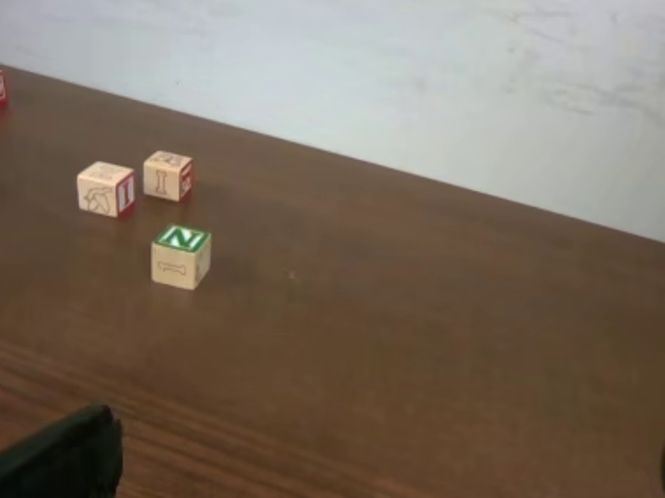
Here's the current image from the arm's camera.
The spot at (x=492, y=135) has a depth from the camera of 58.5 centimetres.
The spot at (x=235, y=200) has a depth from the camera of 51.5 centimetres.
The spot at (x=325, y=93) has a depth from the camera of 61.4 centimetres.
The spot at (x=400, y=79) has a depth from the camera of 58.3 centimetres.
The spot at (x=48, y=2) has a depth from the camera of 65.0 centimetres.
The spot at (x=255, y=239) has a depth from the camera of 46.6 centimetres.
